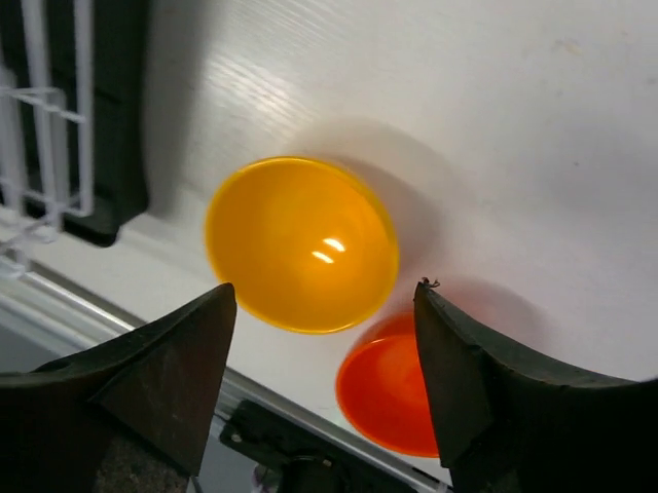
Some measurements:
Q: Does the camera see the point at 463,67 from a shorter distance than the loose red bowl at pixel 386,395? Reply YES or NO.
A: YES
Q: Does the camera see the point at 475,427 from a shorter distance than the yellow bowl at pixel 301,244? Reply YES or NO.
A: YES
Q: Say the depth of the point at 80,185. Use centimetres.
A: Approx. 23.8 cm
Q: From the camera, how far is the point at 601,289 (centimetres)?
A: Approx. 26.0 cm
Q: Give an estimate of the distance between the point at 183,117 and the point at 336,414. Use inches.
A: Approx. 11.1 in
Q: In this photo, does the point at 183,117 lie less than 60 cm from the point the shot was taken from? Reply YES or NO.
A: YES
